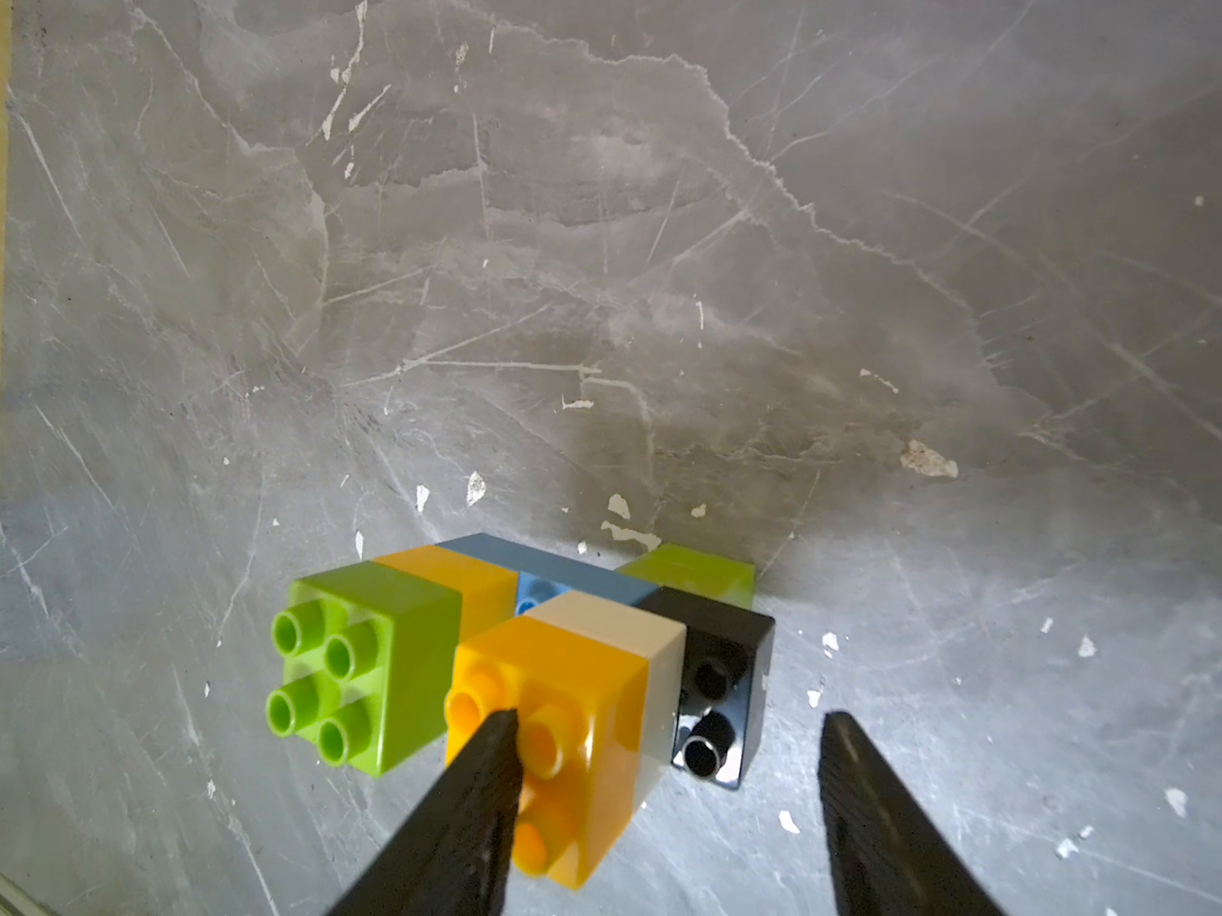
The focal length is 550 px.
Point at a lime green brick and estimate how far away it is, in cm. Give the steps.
Location: (696, 572)
Edges: (642, 556), (753, 588)
Size in pixels = √((753 - 642)² + (588 - 556)²) = 116 px
Physical size ≈ 3.5 cm
Depth = focal length × physical size / size in pixels = 550 × 3.5 / 116 = 16.6 cm
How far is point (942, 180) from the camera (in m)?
0.158
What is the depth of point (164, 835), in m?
0.304
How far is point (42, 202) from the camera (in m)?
0.369
